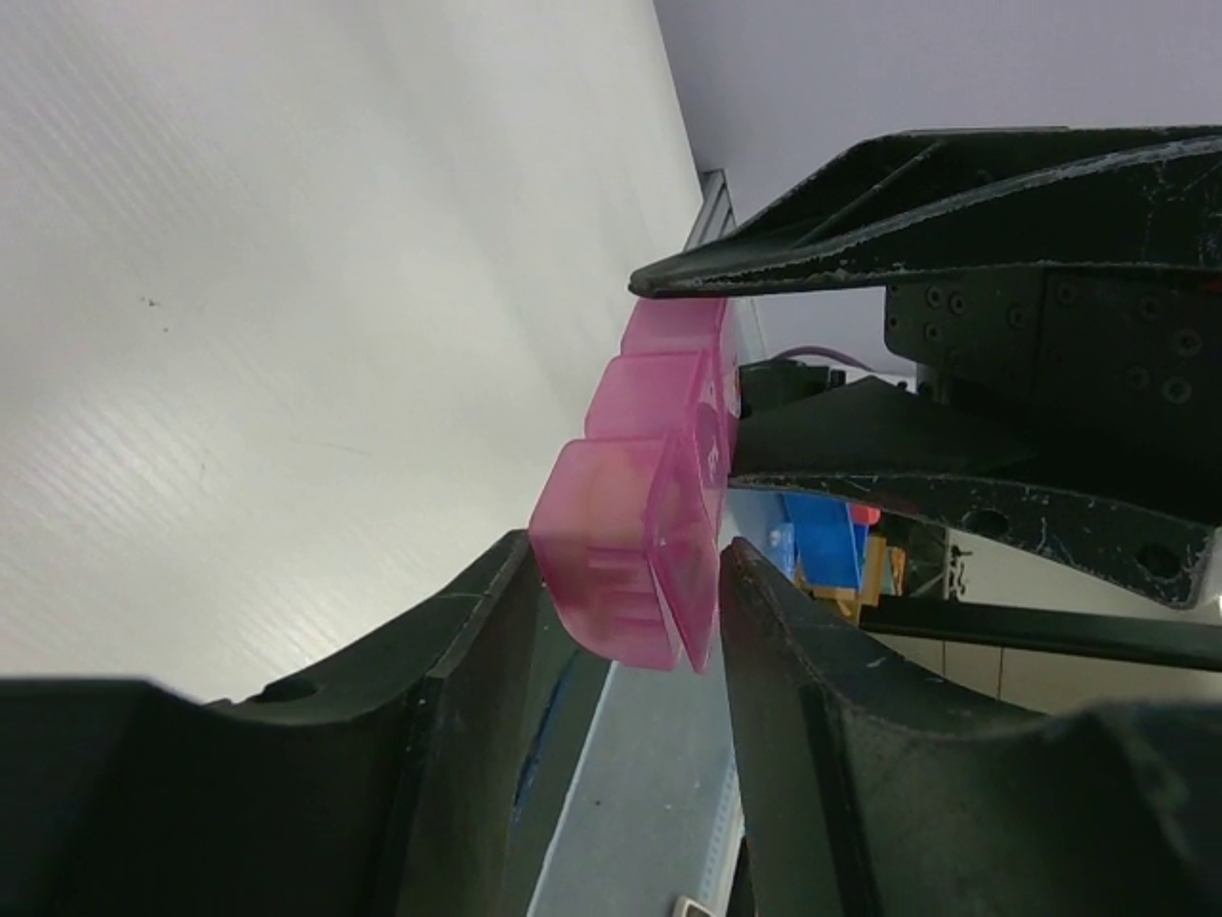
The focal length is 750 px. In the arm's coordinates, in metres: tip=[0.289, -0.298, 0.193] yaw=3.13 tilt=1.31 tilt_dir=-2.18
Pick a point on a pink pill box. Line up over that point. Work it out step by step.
Pink pill box: pixel (625, 524)
Going straight down, the gripper lands at: (114, 536)
Offset right in the image ≈ -0.026 m (measured in the arm's xy plane; from this camera angle, the point appears right of the landing spot)
Offset up in the image ≈ 0.007 m
Image right, in the arm's axes = (cos(yaw), sin(yaw)) = (cos(3.13), sin(3.13)) = (-1.000, 0.012)
Image up, in the arm's axes = (-sin(yaw), cos(yaw)) = (-0.012, -1.000)
Move = offset right × image right + offset up × image up = -0.026 × (-1.000, 0.012) + 0.007 × (-0.012, -1.000) = (0.026, -0.007) m
Target = tip + move = (0.289, -0.298) + (0.026, -0.007) = (0.315, -0.305) m
Length of the move = √(0.026² + (-0.007)²) = 0.027 m
Lined up before moving (within 0.02 m)? 0.027 ≥ 0.02, so no
